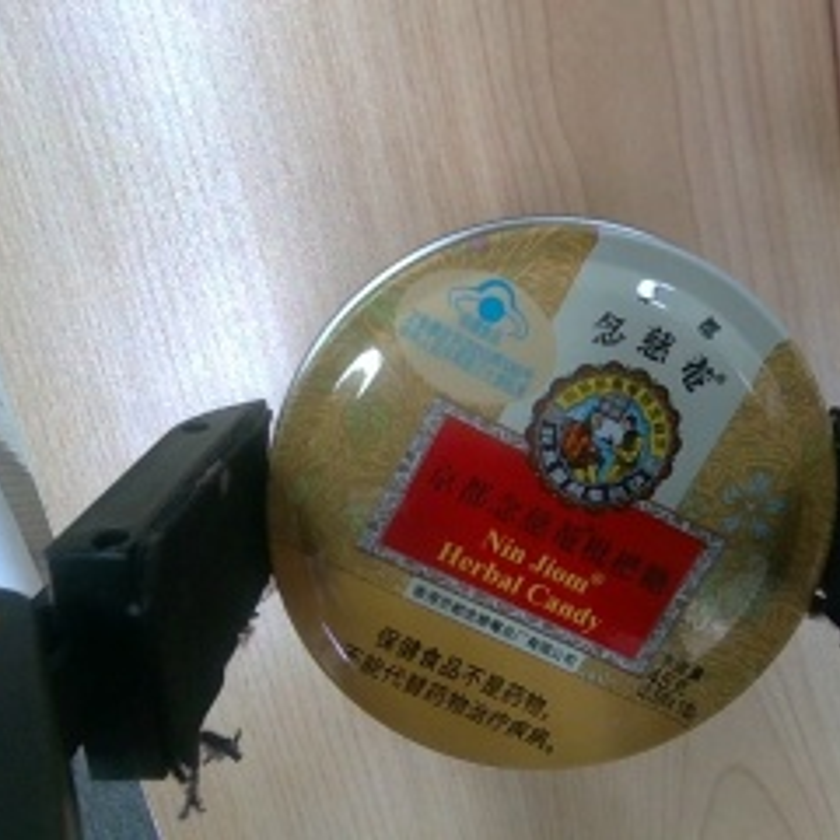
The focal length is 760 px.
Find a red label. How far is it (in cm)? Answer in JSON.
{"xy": [593, 568], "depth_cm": 8.6}
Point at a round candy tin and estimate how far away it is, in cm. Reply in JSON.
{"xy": [554, 463], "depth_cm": 8.3}
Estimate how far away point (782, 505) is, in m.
0.085
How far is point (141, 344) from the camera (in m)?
0.147
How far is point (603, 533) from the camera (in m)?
0.085
